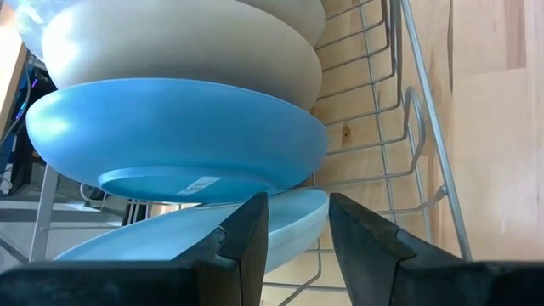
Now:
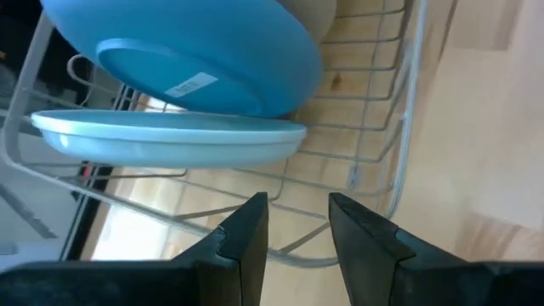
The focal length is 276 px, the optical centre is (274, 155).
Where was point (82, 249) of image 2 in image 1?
out of view
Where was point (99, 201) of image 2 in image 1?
hidden
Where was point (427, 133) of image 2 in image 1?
[463, 165]
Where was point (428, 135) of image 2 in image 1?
[464, 167]
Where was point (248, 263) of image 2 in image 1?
on the gripper
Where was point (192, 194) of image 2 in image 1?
hidden
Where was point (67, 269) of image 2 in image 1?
on the gripper
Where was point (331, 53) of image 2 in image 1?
[331, 106]
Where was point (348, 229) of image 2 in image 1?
on the gripper
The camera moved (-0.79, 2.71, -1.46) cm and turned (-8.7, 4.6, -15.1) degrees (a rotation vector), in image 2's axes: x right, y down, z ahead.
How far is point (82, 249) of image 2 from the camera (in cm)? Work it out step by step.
Match in image 1: out of view, so can't triangulate
Depth by eye ≈ 37.3 cm
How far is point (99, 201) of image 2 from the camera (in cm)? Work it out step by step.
Match in image 1: hidden, so can't triangulate
Depth by eye ≈ 37.6 cm
